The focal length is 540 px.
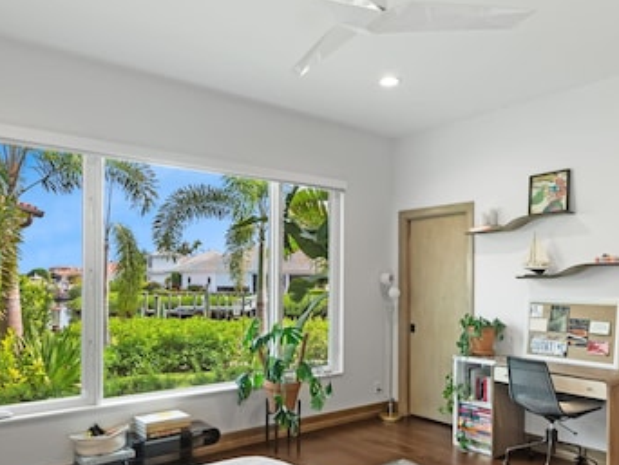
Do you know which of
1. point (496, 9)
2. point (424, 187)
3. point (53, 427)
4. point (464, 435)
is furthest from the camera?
point (424, 187)

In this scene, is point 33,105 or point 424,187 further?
point 424,187

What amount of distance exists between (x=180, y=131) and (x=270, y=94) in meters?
0.74

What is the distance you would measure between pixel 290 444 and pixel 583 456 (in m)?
2.19

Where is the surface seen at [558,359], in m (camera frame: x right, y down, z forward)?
(1.86, 0.95, 3.83)

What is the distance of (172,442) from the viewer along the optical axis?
3.46 m

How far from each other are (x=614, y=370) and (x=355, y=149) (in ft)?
9.46

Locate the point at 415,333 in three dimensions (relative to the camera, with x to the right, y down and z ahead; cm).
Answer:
(104, 100, 511)

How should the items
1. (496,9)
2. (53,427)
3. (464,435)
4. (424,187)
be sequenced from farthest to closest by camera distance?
(424,187) → (464,435) → (53,427) → (496,9)

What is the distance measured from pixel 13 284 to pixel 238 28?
207 cm

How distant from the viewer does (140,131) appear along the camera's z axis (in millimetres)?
3853

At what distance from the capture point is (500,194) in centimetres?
442

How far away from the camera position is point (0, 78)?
334 cm

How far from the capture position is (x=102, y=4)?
2.94m

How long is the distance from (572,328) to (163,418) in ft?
9.76

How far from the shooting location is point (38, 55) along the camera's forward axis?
349cm

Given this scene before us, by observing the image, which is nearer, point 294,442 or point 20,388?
point 20,388

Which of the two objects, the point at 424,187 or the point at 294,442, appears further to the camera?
the point at 424,187

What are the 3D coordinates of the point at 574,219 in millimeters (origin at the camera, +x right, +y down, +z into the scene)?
(1980, -86, 3912)

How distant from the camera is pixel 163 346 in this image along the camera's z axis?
156 inches

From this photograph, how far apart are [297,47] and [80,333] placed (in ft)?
7.60

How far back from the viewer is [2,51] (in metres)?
3.37

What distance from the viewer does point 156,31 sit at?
3243 millimetres
